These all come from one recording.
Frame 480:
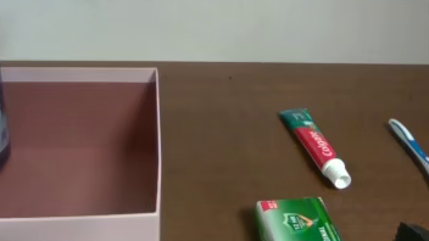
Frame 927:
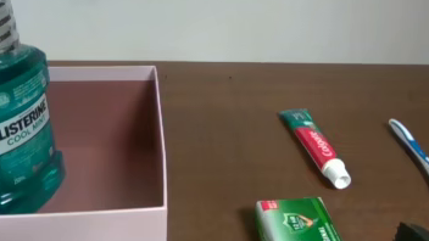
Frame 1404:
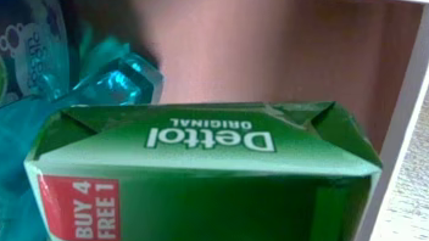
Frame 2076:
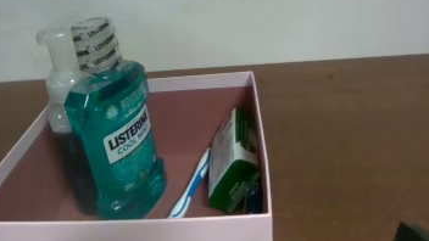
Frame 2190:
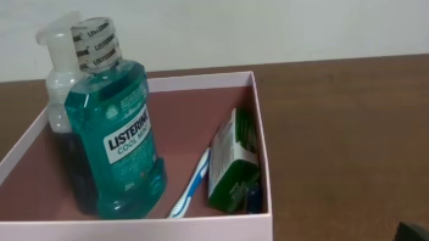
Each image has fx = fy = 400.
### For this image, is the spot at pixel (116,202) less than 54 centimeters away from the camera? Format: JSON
{"estimate": true}

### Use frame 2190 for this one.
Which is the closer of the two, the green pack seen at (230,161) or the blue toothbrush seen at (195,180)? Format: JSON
{"estimate": "green pack"}

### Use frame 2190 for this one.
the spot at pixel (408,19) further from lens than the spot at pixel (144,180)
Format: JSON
{"estimate": true}

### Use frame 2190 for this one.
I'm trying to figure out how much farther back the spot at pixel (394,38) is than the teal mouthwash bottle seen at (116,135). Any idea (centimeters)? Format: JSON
{"estimate_cm": 29.7}

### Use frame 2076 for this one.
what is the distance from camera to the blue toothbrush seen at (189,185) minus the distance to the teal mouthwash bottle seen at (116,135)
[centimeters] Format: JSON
{"estimate_cm": 7.7}

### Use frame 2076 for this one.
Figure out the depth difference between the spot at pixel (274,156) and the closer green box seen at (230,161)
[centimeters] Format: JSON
{"estimate_cm": 9.0}

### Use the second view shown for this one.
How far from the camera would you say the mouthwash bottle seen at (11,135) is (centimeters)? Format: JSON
{"estimate_cm": 27.4}

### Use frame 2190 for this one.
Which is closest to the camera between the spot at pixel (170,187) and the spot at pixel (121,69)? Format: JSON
{"estimate": "spot at pixel (121,69)"}

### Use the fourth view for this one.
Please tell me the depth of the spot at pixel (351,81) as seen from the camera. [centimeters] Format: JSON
{"estimate_cm": 54.8}

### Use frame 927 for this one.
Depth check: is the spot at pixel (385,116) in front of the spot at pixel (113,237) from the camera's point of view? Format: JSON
{"estimate": false}

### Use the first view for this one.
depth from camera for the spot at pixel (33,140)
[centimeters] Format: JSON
{"estimate_cm": 39.6}

